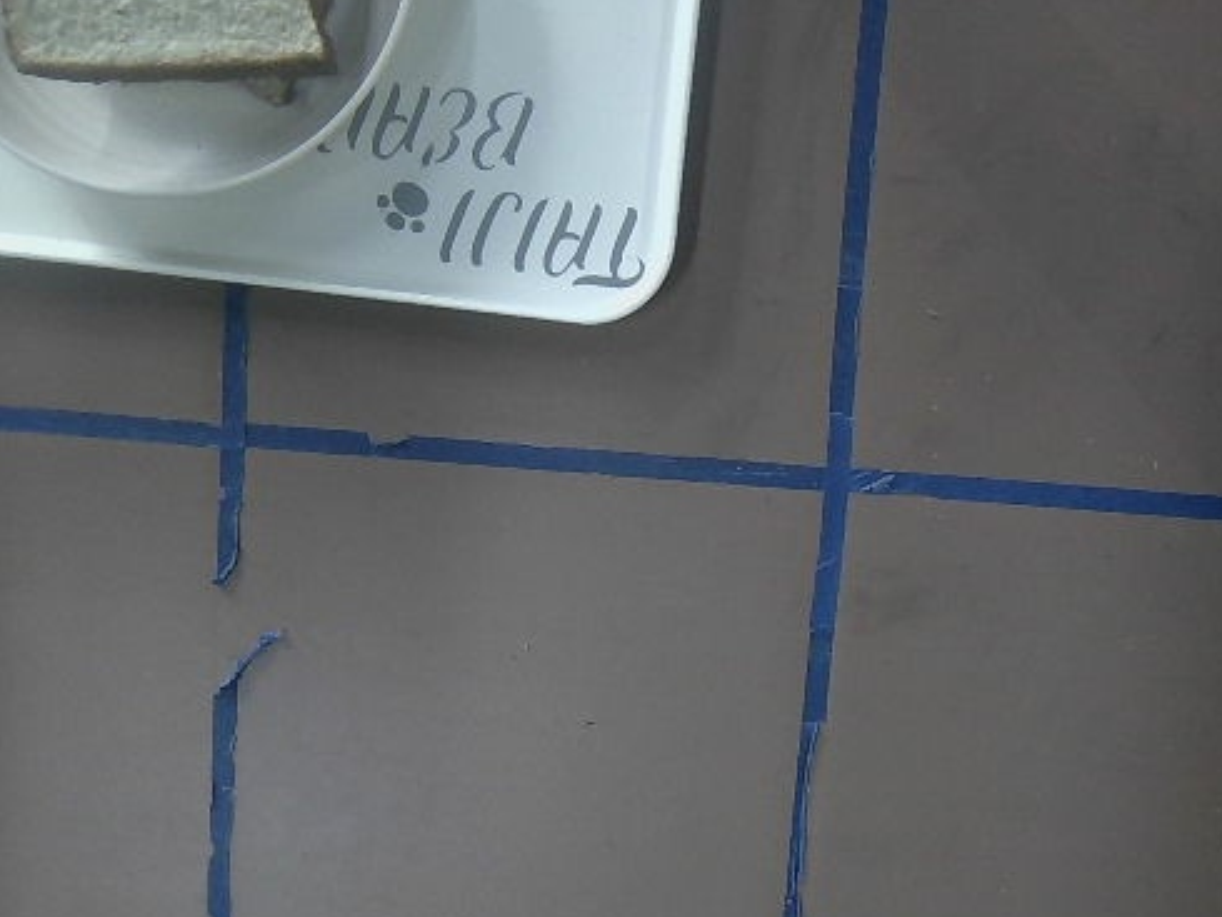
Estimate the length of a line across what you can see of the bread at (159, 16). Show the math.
True size: about 10.7 cm
Endpoints: (6, 16), (316, 16)
Apparent size = 316 - 6 = 310 px
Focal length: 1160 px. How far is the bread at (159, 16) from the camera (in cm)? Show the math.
Depth = focal length * true size / apparent size = 1160 * 10.7 / 310 = 40.0 cm
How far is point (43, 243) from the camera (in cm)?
45.7
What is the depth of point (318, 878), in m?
0.491
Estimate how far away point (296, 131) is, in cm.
45.5
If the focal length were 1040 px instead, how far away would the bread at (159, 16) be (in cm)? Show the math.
Depth = focal length * true size / apparent size = 1040 * 10.7 / 310 = 35.9 cm
